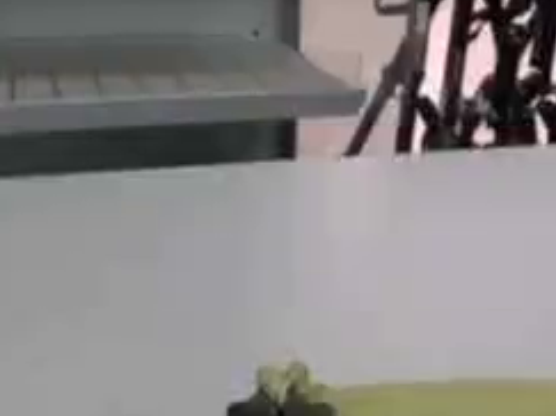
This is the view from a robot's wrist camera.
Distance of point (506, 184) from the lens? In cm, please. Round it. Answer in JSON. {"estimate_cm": 57}
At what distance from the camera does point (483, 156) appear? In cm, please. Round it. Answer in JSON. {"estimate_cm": 63}
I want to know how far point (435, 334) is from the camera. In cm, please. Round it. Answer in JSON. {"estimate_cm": 37}
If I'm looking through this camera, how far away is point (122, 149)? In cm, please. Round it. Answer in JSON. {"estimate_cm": 131}
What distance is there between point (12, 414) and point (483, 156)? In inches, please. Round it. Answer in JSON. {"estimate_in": 18}
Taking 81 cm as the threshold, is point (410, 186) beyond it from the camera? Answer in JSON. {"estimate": false}
